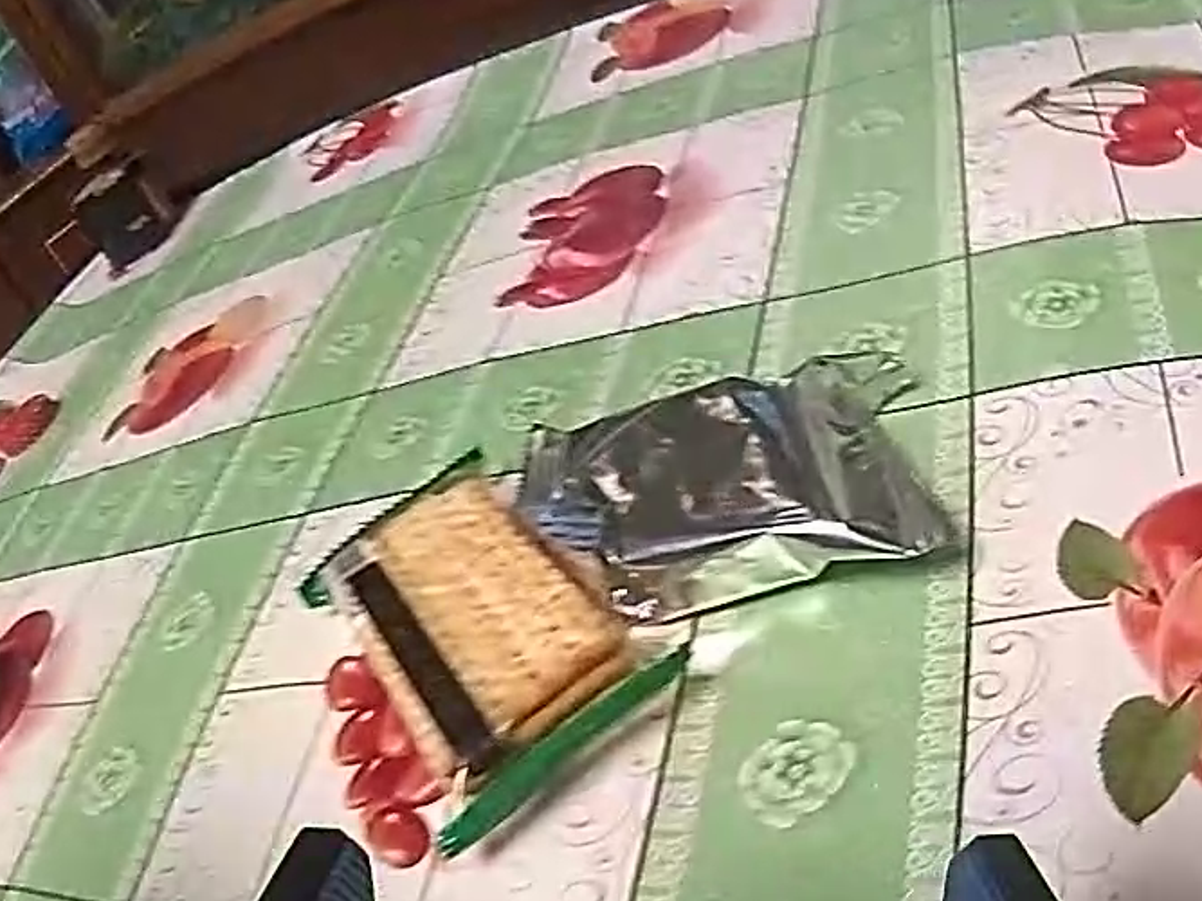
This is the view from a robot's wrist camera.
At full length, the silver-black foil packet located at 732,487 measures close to 7.8 cm.
